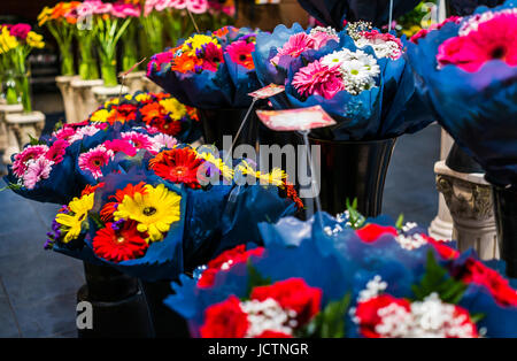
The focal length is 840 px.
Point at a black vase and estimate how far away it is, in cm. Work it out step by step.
Pixel: (353, 174)
Edge pixels: (328, 212), (375, 140)
Size in the image = sqrt((375 - 328)^2 + (212 - 140)^2) = 86 px
True size ≈ 15.9 cm
Distance = focal length * true size / size in the image = 840 * 15.9 / 86 = 155.3 cm
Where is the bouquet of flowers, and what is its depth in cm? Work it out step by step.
Pixel: (163, 213)
Edge pixels: (48, 233), (292, 194)
Size in the image = sqrt((292 - 48)^2 + (233 - 194)^2) = 247 px
True size ≈ 41.3 cm
Distance = focal length * true size / size in the image = 840 * 41.3 / 247 = 140.5 cm
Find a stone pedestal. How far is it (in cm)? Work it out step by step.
Pixel: (442, 210)
Edge pixels: (441, 238), (445, 131)
Size in the image = sqrt((445 - 441)^2 + (238 - 131)^2) = 107 px
True size ≈ 31.4 cm
Distance = focal length * true size / size in the image = 840 * 31.4 / 107 = 246.5 cm
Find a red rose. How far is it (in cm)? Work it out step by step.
Pixel: (292, 297)
Edge pixels: (253, 289), (319, 305)
Size in the image = sqrt((319 - 253)^2 + (305 - 289)^2) = 68 px
True size ≈ 8.7 cm
Distance = focal length * true size / size in the image = 840 * 8.7 / 68 = 107.5 cm
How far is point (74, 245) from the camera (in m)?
1.474
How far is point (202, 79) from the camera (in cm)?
186.3
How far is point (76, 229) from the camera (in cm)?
146.1
